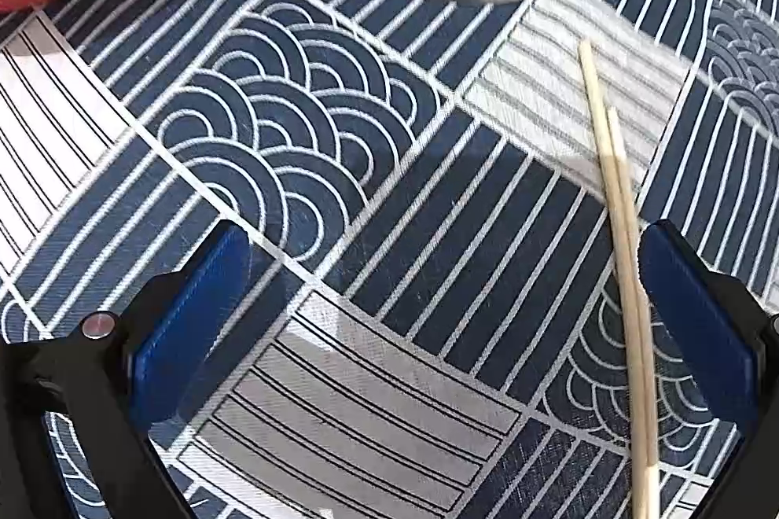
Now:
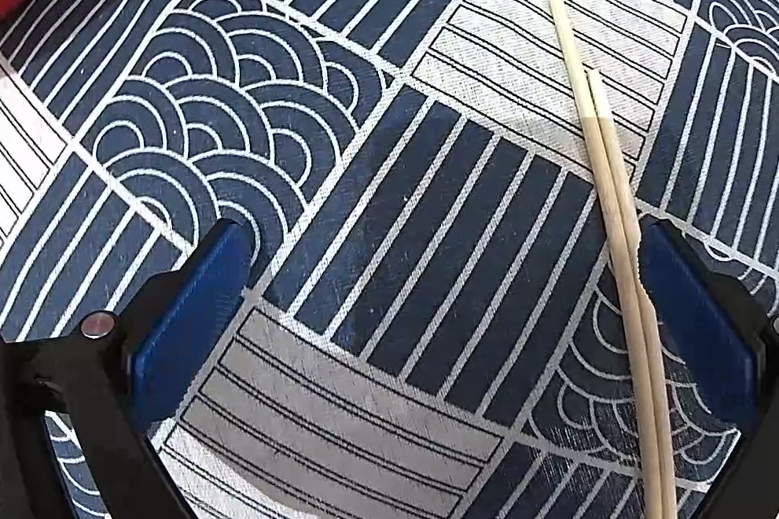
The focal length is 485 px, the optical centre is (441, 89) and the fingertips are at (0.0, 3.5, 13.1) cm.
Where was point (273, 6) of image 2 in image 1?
[343, 23]
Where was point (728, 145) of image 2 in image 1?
[715, 181]
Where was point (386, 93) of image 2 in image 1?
[440, 112]
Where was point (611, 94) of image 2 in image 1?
[624, 129]
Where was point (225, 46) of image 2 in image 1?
[296, 53]
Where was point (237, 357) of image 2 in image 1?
[294, 334]
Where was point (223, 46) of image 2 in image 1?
[295, 52]
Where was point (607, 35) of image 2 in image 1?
[623, 79]
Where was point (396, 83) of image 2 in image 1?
[449, 104]
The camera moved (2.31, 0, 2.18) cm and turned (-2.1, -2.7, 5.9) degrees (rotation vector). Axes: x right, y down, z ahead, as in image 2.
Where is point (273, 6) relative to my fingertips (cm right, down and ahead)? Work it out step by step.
Match in image 1: (343, 23)
Lens distortion: small
Without the rotation = (343, 23) rotated by (2.1, 2.7, -5.9) degrees = (359, 15)
Shift in x = 359 − 273 = 86 px
Pixels from centre = 359 − 441 = -82 px
Depth = (focal length × move right − pixels from centre × move ahead) / shift = (485 × 2.31 − (-82) × 2.18) / 86 = (1120.35 − (-178.76)) / 86 = 1299.11 / 86 = 15.1 cm
Right of the camera ≈ -5.5 cm
Down from the camera ≈ -2.7 cm
From the fingertips = (right, down, depth) − fingertips = (-5.5, -2.7, 15.1) − (0.0, 3.5, 13.1) = (-5.5, -6.2, 2.0) cm
Between the fingers? no
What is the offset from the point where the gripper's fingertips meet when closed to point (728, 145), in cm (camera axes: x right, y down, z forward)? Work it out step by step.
Match in image 1: (715, 181)
Lens distortion: too large to triangulate
Estimated depth ≈ 14.2 cm
Right of the camera ≈ 9.7 cm
Down from the camera ≈ 1.9 cm
From the fingertips = (right, down, depth) − fingertips = (9.7, 1.9, 14.2) − (0.0, 3.5, 13.1) = (9.7, -1.6, 1.1) cm
Between the fingers? no
